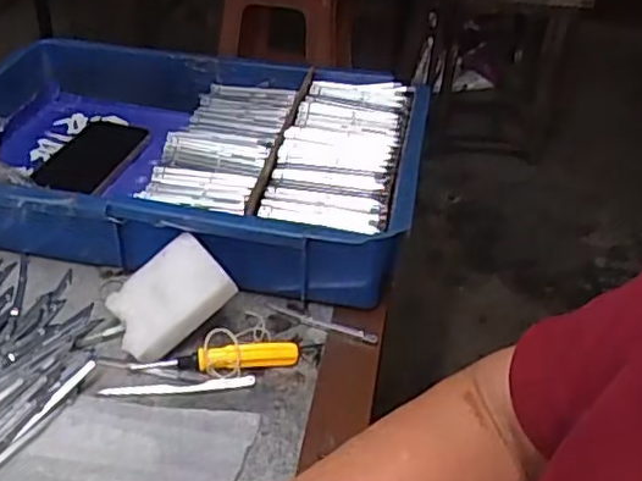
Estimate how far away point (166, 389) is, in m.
0.49
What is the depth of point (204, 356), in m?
0.50
